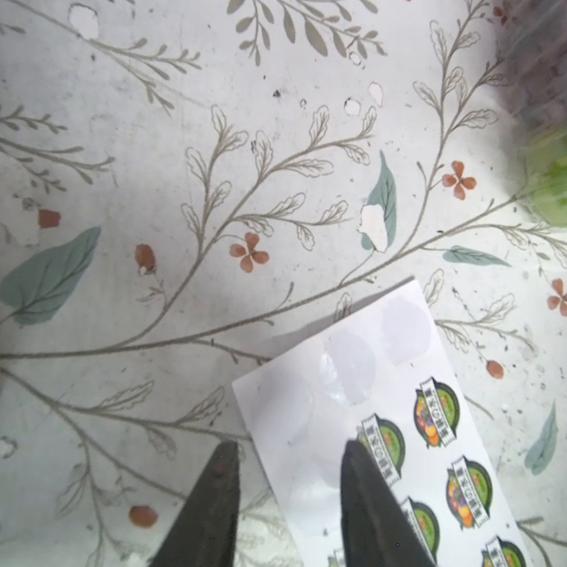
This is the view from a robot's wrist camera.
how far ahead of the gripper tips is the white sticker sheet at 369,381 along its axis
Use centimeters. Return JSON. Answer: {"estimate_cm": 3.4}
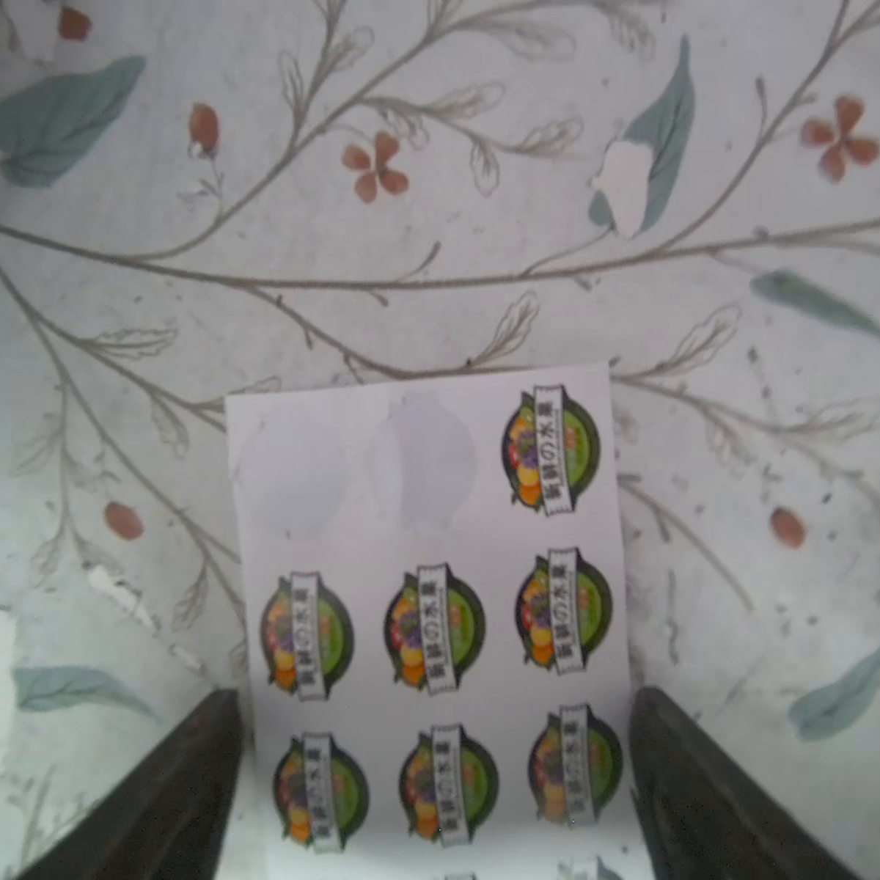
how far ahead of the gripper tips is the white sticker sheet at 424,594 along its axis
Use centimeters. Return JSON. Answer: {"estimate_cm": 0.8}
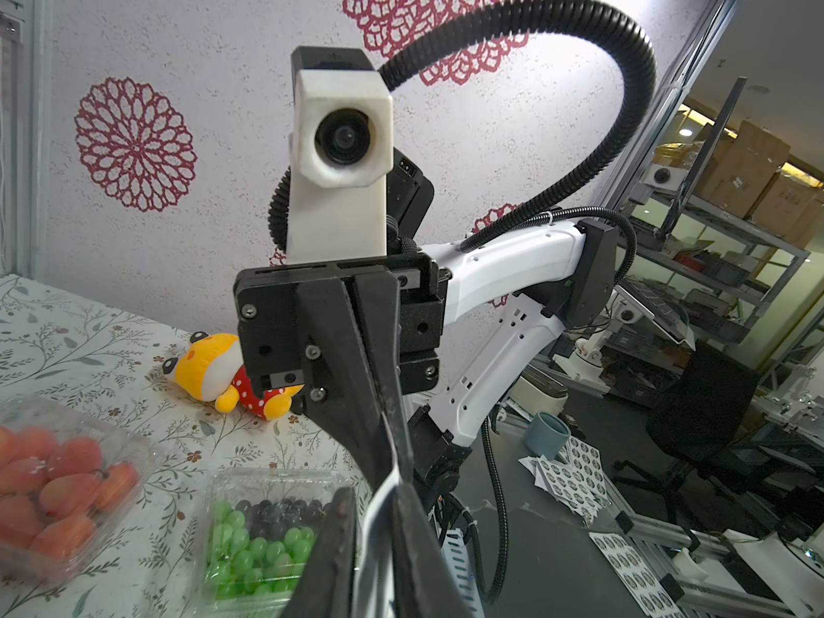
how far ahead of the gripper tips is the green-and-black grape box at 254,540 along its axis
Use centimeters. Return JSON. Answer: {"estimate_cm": 15.2}
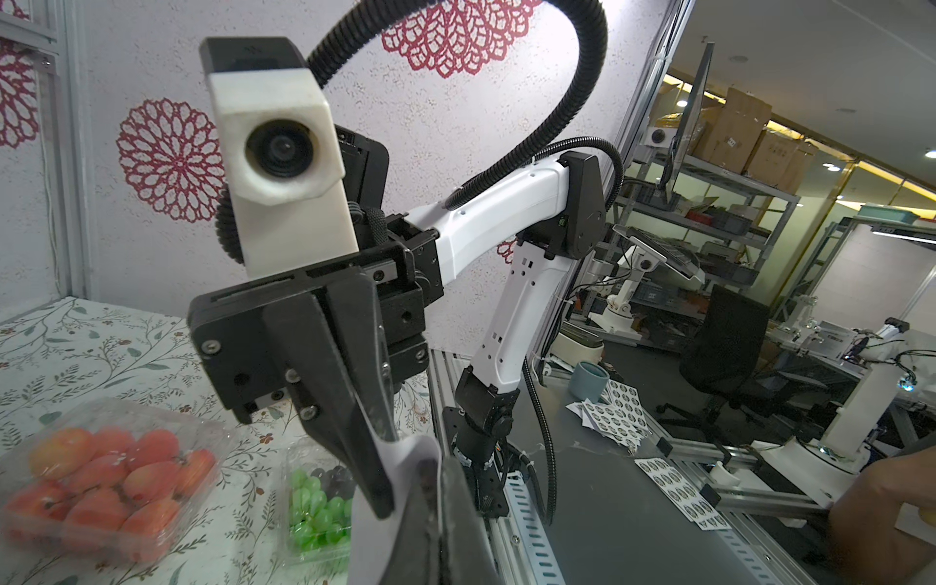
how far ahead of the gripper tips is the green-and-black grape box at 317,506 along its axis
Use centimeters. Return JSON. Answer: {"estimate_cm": 15.2}
